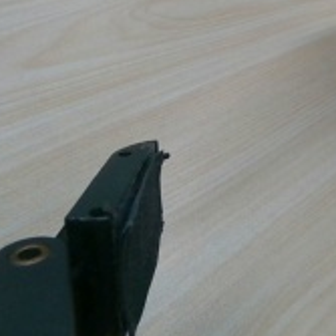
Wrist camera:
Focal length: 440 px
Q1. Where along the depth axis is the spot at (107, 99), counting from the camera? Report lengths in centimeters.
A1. around 21.7cm

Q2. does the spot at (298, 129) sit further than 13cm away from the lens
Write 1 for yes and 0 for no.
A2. 1

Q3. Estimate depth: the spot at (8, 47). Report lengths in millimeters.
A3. around 229mm

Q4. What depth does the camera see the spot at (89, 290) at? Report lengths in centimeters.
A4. around 7.5cm

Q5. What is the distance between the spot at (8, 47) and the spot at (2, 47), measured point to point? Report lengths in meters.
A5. around 0.003m

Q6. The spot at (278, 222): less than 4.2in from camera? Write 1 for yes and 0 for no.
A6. 0

